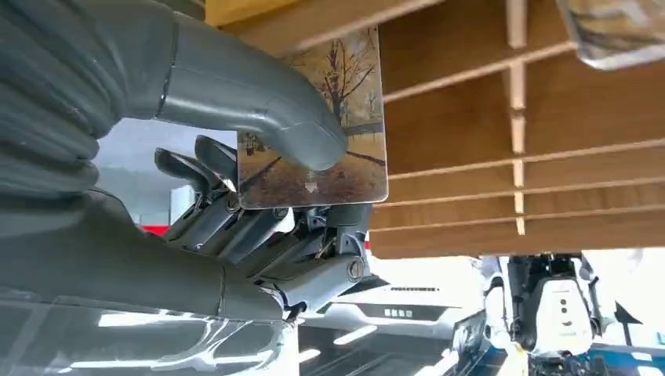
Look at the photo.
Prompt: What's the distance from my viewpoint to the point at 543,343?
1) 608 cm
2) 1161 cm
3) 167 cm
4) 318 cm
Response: 3) 167 cm

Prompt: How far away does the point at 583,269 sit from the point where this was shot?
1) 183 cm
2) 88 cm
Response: 1) 183 cm

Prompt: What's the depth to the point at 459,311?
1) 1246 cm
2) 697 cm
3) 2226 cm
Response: 2) 697 cm

